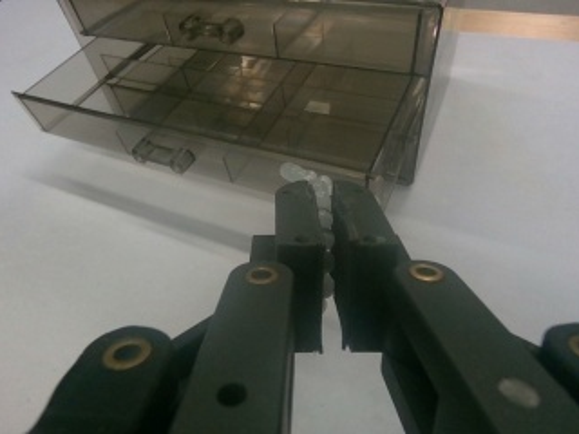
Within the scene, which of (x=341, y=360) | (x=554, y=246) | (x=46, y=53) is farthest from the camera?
(x=46, y=53)

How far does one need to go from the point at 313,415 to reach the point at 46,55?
0.461 m

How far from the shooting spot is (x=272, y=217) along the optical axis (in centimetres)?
23.5

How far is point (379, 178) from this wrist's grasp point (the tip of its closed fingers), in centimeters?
6.8

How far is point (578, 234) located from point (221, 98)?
221mm

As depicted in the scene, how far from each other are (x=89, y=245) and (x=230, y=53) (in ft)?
0.459

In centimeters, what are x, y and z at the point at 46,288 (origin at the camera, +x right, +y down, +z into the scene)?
(-13.4, 3.9, 21.6)

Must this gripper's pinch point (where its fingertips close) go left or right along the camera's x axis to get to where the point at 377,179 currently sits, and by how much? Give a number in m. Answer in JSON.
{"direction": "right", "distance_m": 0.028}

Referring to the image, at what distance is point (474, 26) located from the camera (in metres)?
0.397

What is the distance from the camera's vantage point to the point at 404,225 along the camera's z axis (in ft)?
0.724

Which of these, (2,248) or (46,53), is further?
(46,53)

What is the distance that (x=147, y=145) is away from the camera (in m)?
0.207

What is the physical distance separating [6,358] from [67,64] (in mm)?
186

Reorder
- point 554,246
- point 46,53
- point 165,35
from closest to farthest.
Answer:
point 554,246
point 165,35
point 46,53

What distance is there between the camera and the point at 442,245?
0.210 meters

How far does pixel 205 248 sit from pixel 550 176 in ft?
0.689

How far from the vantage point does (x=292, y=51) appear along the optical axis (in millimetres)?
206

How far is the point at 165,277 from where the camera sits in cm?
21.3

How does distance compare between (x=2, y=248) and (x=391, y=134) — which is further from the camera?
(x=2, y=248)

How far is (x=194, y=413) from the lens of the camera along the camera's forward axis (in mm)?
46

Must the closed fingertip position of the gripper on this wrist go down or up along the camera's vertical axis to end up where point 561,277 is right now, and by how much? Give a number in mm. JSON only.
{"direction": "down", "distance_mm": 23}

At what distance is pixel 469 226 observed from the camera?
0.708 ft

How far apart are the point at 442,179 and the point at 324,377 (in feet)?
0.462

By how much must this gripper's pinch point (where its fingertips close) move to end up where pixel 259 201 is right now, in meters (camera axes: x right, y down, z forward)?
(-0.028, -0.016, 0.132)

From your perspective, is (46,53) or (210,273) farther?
(46,53)

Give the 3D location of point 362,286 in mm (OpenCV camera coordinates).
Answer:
(15, 15, 82)

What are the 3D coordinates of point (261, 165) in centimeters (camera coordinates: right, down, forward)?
(-1.3, -2.4, 18.2)
